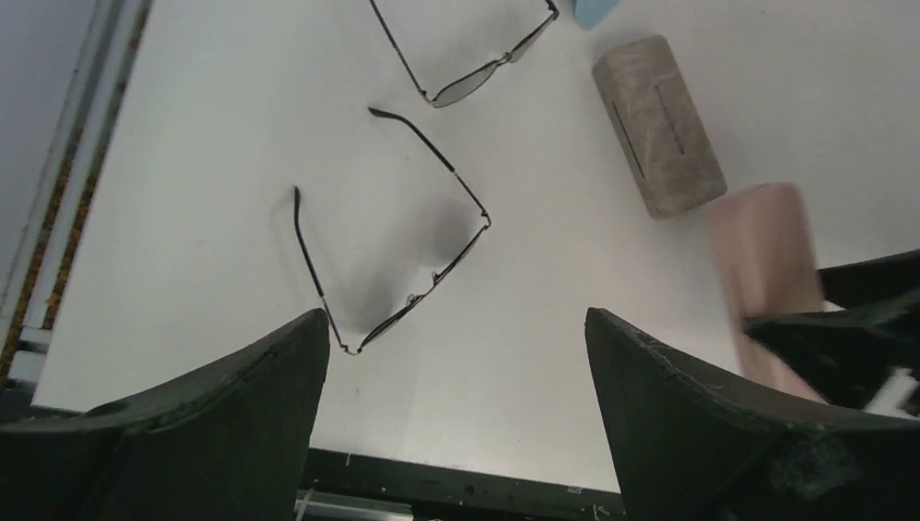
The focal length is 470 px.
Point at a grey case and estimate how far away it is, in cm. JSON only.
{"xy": [637, 73], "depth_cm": 41.5}
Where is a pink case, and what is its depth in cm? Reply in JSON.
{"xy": [758, 227], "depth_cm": 29.9}
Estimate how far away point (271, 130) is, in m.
0.387
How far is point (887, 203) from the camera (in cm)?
49.2
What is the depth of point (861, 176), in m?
0.490
